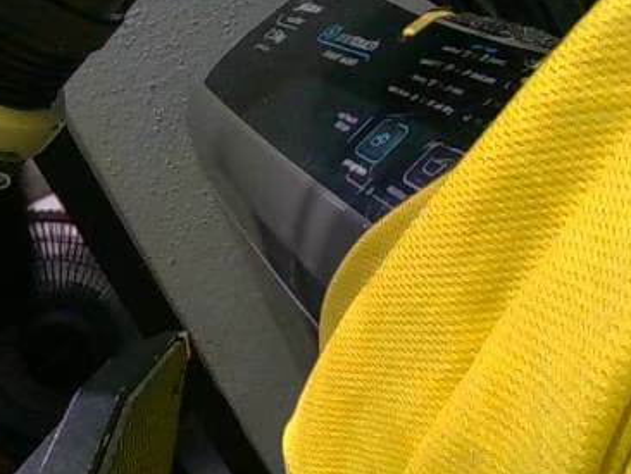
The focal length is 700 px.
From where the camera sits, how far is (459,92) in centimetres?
22.8

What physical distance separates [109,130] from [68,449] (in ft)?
1.544

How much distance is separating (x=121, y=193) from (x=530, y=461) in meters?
0.500

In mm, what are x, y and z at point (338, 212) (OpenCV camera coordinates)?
(8, -8, 234)

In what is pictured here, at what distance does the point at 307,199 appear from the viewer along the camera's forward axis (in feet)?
0.848

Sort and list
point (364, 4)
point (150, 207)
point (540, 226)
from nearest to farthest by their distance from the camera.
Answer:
point (540, 226), point (364, 4), point (150, 207)

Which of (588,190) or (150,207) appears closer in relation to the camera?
(588,190)

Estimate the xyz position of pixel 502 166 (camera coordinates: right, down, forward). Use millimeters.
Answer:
(24, -9, 91)

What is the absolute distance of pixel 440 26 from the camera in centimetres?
26.8

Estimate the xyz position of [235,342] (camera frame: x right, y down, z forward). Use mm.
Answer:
(-76, 100, 659)

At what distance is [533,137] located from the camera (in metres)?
0.088

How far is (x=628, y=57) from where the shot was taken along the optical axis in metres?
0.080

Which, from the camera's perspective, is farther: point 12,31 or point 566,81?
point 12,31

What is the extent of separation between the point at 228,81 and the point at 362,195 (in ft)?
0.564

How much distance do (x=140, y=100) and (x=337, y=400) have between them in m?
0.437

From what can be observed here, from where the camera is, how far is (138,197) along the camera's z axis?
1.806ft

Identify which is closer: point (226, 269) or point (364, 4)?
point (364, 4)

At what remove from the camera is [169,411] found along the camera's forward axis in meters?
0.099

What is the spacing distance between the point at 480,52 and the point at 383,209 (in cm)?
7.0

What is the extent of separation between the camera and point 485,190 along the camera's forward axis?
0.094 m

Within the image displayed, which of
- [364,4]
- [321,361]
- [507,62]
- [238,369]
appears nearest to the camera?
[321,361]

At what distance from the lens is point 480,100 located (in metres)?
0.218
